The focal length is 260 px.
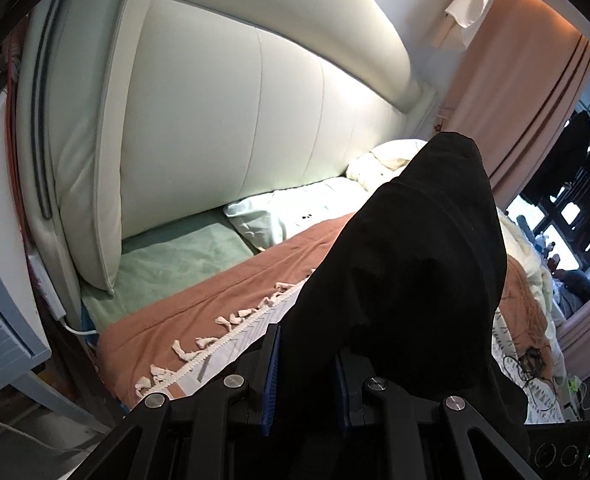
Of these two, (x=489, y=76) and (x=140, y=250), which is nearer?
(x=140, y=250)

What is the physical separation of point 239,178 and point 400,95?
1031mm

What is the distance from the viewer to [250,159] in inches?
20.50

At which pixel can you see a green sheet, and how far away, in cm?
[174,262], 43.0 cm

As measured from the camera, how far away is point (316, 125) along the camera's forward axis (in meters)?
0.639

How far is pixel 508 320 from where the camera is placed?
0.703 m

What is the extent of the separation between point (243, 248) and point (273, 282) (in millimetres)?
118

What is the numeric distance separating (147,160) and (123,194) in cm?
6.3

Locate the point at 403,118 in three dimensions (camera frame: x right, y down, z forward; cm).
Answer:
(62.6, -73.0, 132.4)

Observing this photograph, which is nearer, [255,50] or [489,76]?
[255,50]

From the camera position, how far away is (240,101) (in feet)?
1.330

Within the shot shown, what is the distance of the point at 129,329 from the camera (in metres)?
0.291

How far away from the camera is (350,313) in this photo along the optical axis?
0.314 feet

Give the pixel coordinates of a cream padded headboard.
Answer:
(238, 118)

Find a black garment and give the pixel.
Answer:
(412, 274)

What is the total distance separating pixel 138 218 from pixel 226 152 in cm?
19.7

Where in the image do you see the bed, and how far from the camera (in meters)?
(199,305), 0.369 meters

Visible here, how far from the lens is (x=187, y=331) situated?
0.329m

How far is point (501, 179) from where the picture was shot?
1239mm

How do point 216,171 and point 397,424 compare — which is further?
point 216,171

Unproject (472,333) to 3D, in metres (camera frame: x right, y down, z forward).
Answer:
(0.083, 0.042, 0.096)
